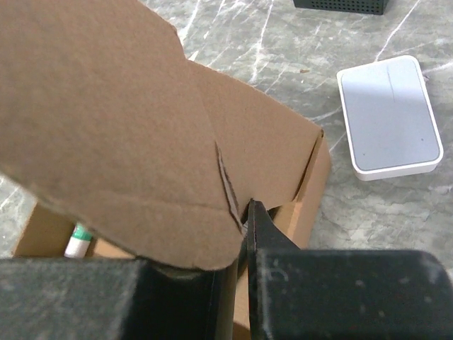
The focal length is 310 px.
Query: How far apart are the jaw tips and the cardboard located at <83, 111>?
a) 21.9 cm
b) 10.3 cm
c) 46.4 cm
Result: b)
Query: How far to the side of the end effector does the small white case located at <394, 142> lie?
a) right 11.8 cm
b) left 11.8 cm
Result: a)
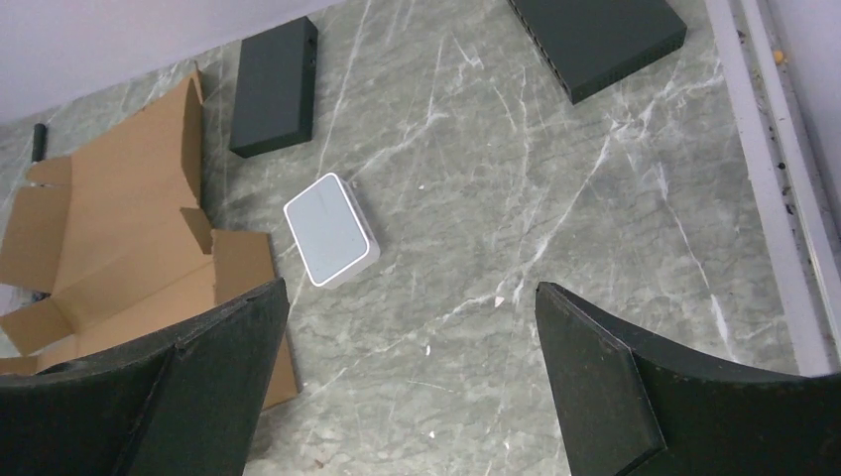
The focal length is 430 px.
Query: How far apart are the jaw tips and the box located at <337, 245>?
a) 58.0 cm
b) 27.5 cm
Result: b)
